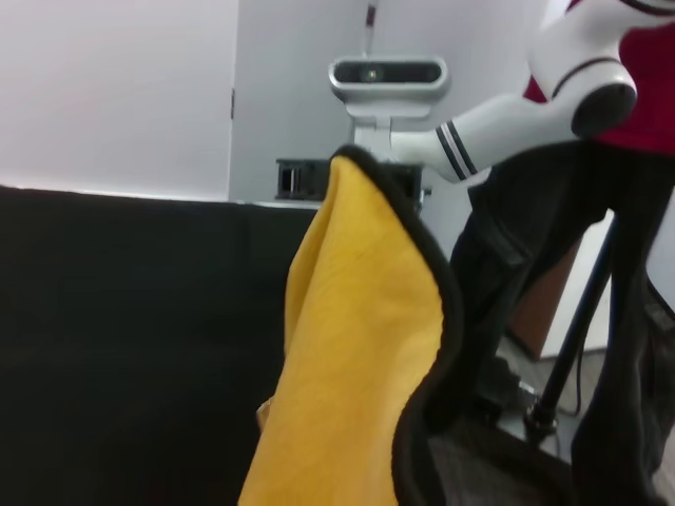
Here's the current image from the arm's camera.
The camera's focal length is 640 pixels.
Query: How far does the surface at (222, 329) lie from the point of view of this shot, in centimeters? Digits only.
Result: 67.4
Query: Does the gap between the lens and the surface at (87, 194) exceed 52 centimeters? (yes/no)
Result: Yes.
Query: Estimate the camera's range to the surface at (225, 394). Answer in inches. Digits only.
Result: 23.2
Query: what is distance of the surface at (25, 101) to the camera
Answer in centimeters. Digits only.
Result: 80.8
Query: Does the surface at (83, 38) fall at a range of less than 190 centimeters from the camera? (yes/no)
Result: Yes.
